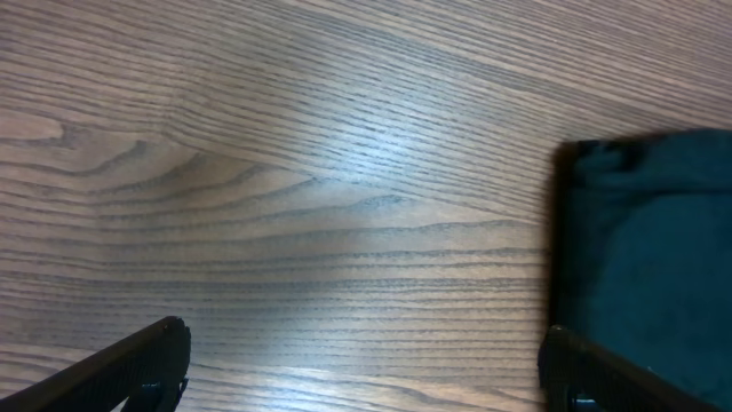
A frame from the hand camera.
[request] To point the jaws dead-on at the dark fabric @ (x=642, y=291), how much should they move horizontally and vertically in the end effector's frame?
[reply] It's 189 millimeters to the right and 91 millimeters down.
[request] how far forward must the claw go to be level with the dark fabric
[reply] About 131 millimeters along the axis.
